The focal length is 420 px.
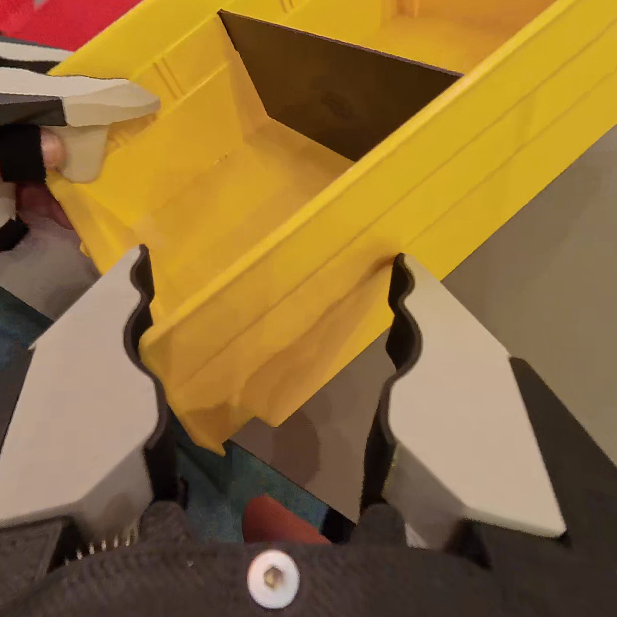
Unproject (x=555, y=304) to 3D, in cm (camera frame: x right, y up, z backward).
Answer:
(12.0, 0.3, -22.1)

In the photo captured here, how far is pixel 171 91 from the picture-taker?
24.7 cm

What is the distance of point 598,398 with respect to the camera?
0.652 ft

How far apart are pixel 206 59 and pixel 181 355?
218mm

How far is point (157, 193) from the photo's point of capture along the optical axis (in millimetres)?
273

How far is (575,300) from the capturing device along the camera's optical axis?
0.720 feet

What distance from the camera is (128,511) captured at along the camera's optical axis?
0.067 meters

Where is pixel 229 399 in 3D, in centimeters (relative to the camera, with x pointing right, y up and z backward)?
(-2.7, -2.9, -13.8)

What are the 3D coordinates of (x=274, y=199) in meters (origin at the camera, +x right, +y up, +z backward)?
(-0.022, 0.067, -0.250)

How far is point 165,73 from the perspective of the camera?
24.0 cm

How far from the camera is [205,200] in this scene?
0.269 metres

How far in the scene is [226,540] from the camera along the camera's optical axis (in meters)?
0.254

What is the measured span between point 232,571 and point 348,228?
91 mm

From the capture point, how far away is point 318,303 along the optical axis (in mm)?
135
